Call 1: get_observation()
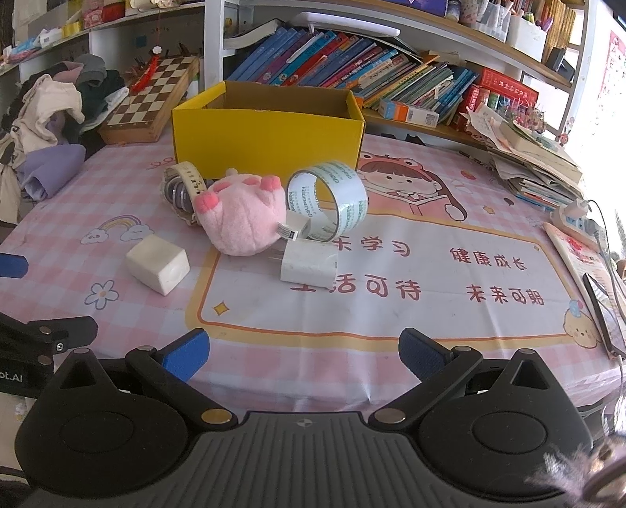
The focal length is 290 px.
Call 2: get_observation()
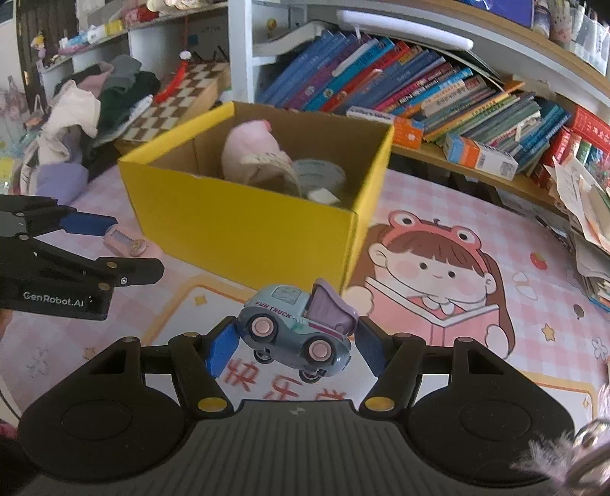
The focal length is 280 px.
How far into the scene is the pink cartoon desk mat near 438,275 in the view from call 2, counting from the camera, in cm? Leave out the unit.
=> 29.6
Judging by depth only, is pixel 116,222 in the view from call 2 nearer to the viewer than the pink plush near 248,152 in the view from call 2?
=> yes
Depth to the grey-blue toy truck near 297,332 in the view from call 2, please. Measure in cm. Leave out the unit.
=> 12.2
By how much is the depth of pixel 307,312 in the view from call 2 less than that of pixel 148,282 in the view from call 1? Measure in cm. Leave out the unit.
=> 11.2
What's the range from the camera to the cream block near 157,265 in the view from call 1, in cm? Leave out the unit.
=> 23.6
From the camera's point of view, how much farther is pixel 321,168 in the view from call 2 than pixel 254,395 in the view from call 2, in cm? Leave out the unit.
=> 16.1
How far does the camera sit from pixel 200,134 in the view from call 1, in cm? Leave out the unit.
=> 32.6
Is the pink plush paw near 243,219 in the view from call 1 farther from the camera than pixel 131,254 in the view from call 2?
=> yes
